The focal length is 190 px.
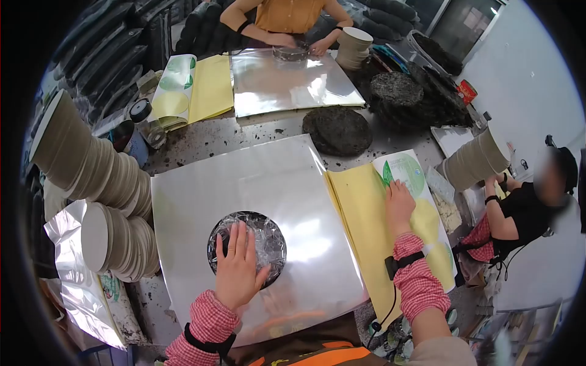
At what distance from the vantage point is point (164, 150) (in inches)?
19.54

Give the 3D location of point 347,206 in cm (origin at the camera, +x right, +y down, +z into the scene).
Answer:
(11.4, 4.5, 52.1)

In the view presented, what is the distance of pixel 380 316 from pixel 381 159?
47.2 centimetres

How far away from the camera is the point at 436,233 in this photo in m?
0.475

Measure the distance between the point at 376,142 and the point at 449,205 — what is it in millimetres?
364

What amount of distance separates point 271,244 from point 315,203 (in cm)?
16.6

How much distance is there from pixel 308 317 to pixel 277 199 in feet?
1.304

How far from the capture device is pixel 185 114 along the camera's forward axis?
20.81 inches

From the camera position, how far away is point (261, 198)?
1.558 ft

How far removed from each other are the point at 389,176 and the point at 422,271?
0.303m

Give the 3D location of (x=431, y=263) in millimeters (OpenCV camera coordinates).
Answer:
(364, 212, 432)

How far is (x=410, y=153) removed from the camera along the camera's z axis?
0.563m

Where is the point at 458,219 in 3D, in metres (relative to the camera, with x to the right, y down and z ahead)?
(0.563, 0.105, 0.529)

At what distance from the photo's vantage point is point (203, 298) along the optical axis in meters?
0.273

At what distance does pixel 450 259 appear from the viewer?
467 millimetres

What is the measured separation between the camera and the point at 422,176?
1.792 feet

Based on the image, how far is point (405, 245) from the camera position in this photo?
41.3 centimetres

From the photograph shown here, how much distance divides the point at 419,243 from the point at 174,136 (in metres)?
0.821
